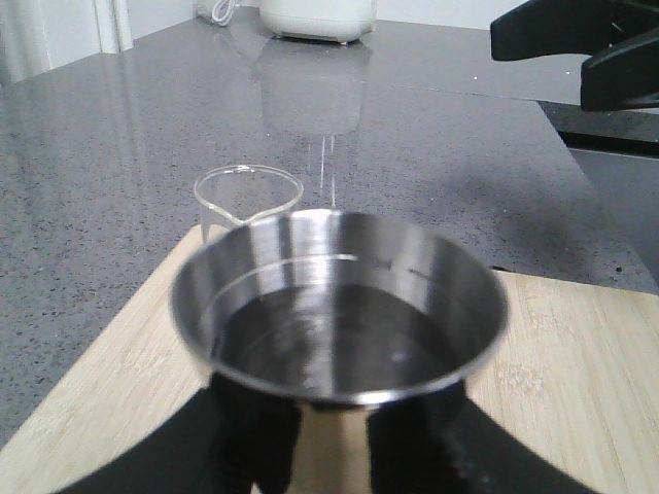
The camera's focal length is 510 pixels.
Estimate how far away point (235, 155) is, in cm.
46.6
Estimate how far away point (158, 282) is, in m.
0.266
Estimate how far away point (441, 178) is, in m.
0.453
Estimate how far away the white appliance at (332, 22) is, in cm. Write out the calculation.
Actual size ≈ 19.9 cm
Endpoints: (264, 22), (374, 22)
Size in the image = 374 − 264 = 110 px
Depth = focal length × actual size / size in the image = 510 × 19.9 / 110 = 92.3 cm
